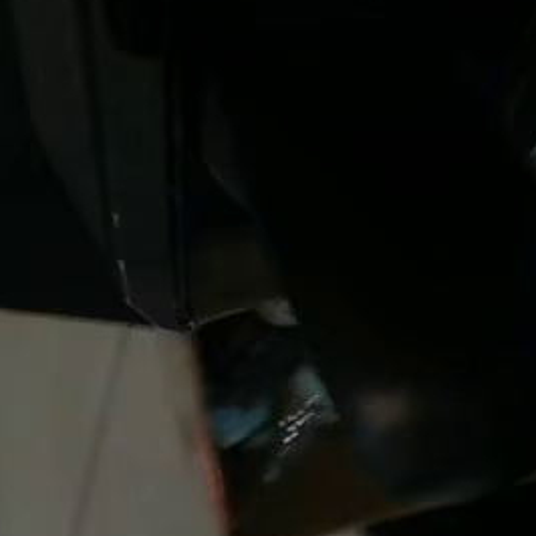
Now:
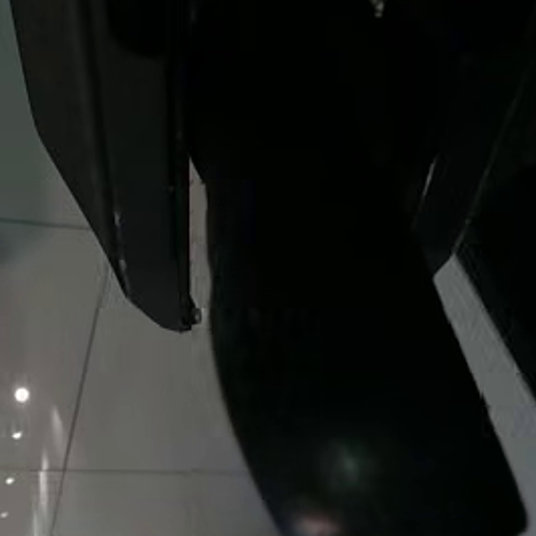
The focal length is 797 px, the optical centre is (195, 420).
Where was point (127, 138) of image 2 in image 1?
on the gripper
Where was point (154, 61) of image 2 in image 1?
on the gripper
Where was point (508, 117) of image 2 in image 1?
on the gripper
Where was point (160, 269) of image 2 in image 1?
on the gripper
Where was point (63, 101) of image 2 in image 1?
on the gripper
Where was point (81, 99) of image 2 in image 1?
on the gripper
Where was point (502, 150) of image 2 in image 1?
on the gripper
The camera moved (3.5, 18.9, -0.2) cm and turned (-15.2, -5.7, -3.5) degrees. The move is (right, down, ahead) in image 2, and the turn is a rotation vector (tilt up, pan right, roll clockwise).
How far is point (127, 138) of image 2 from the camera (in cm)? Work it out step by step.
In image 1: it moves with the camera, so can't triangulate
Depth by eye ≈ 6.6 cm
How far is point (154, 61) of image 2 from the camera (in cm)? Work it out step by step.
In image 1: it moves with the camera, so can't triangulate
Depth by eye ≈ 6.0 cm
